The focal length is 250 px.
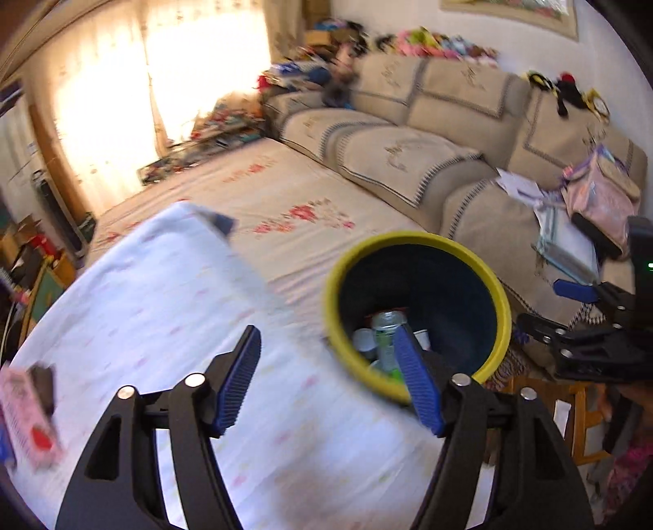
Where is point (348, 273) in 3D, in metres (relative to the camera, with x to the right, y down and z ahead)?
(0.031, 0.006, 0.314)

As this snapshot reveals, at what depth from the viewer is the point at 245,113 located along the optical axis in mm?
2036

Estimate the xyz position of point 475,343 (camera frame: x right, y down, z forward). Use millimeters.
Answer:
(209, 104, 289)

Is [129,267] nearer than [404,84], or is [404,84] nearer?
[129,267]

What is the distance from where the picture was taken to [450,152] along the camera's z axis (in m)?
0.950

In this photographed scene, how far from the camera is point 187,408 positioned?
0.057 m

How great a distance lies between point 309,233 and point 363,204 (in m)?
0.336

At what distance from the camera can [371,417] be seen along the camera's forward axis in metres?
0.153

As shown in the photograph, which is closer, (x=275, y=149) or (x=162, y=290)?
(x=162, y=290)

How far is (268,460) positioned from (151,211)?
182.2cm

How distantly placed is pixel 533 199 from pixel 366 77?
5.121 ft

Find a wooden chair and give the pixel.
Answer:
(574,414)

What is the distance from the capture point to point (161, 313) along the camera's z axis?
21.8cm

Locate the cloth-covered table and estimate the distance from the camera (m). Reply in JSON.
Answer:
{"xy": [163, 306], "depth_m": 0.224}

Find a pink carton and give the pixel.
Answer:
[25,412]

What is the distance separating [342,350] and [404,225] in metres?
0.942

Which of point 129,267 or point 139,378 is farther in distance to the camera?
point 129,267

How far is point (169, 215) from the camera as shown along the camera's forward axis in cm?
30.3

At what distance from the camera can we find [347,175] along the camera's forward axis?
1.329 metres

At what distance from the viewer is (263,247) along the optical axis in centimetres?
104.6
